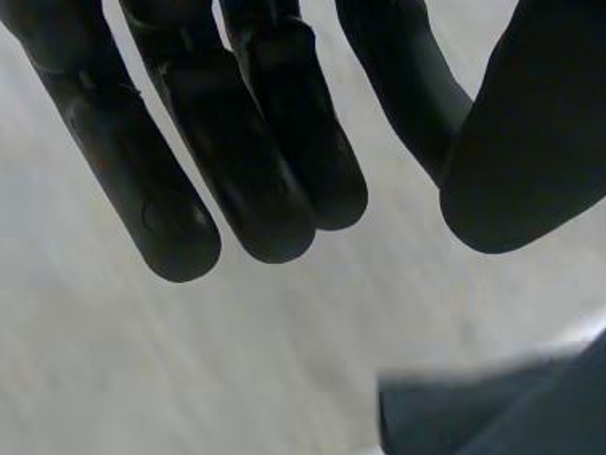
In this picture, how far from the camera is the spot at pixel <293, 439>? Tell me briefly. 24.8 inches, roughly.
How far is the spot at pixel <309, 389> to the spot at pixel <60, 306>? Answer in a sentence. It's about 9.9 inches.
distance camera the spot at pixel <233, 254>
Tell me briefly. Around 25.1 inches.
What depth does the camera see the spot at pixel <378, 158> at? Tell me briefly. 28.1 inches or so.
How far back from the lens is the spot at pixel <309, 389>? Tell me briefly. 25.4 inches or so.
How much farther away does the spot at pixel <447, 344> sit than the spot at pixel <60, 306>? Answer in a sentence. Depth difference is 5.5 inches.
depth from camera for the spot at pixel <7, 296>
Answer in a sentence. That's 22.0 inches.
